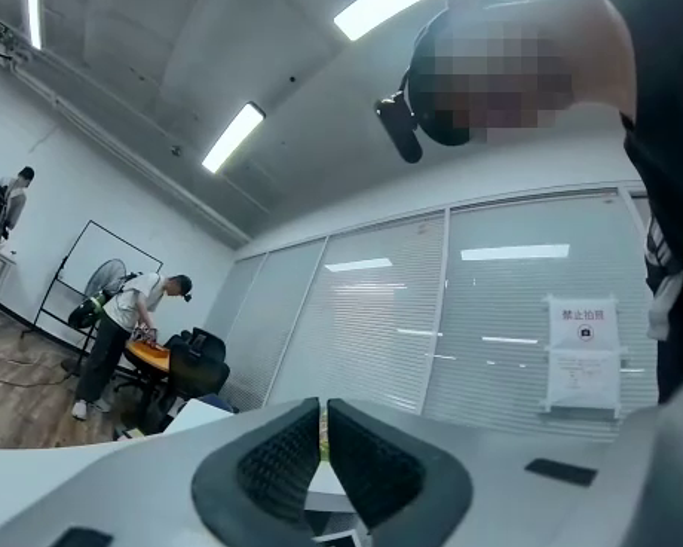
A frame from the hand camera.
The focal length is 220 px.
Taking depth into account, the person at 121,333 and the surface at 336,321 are 232cm apart.
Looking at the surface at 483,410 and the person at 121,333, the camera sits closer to the surface at 483,410.
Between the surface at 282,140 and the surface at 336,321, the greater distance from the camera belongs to the surface at 282,140.
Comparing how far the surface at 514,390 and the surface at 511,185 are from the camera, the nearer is the surface at 514,390.
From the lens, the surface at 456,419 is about 92cm away.
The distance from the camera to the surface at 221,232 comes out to 403cm.
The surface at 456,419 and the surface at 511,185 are 154cm apart.
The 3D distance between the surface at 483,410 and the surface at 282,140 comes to 371cm.
